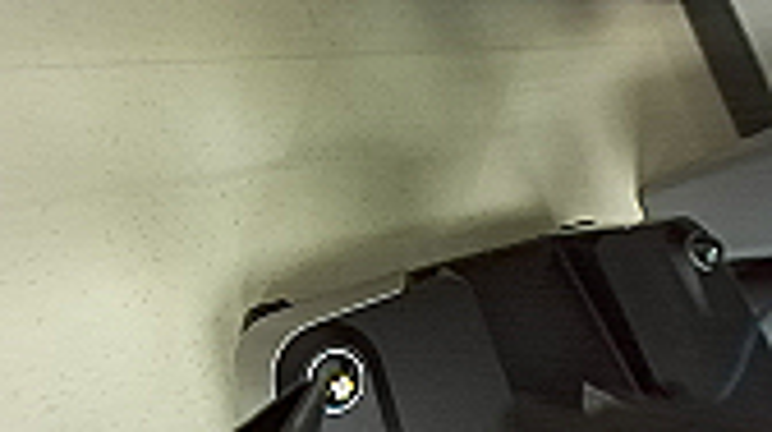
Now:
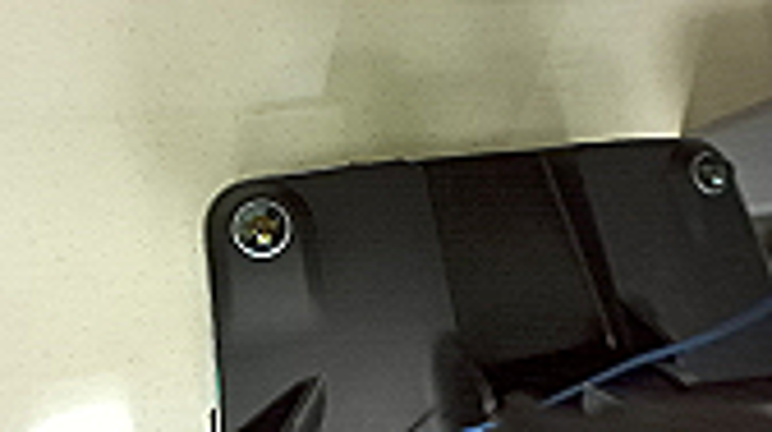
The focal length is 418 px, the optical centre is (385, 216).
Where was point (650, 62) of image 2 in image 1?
[602, 126]
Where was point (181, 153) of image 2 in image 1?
[181, 267]
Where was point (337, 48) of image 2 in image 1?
[330, 139]
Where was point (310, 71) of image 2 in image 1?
[306, 165]
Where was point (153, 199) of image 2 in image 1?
[155, 322]
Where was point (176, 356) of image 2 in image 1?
out of view
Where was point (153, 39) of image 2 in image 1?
[140, 146]
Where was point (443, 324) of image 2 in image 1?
out of view
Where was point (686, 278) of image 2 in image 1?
[704, 352]
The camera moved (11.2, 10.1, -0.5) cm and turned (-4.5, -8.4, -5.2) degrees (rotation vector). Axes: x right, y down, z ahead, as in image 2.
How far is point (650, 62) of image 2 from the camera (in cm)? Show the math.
In image 1: (602, 126)
Lens distortion: small
With the camera's turn undone = (602, 126) rotated by (4.5, 8.4, 5.2) degrees = (702, 106)
Parallax in x = 702 − 650 = 52 px
Pixels from centre = 702 − 385 = 317 px
Depth = (focal length × move right − pixels from centre × move ahead) / parallax = (418 × 11.2 − 317 × (-0.5)) / 52 = (4681.6 − (-158.5)) / 52 = 4840.1 / 52 = 93.1 cm
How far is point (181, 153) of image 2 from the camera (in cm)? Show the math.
In image 1: (181, 267)
Lens distortion: small
With the camera's turn undone = (181, 267) rotated by (4.5, 8.4, 5.2) degrees = (251, 217)
Parallax in x = 251 − 181 = 70 px
Pixels from centre = 251 − 385 = -134 px
Depth = (focal length × move right − pixels from centre × move ahead) / parallax = (418 × 11.2 − (-134) × (-0.5)) / 70 = (4681.6 − 67) / 70 = 4614.6 / 70 = 65.9 cm
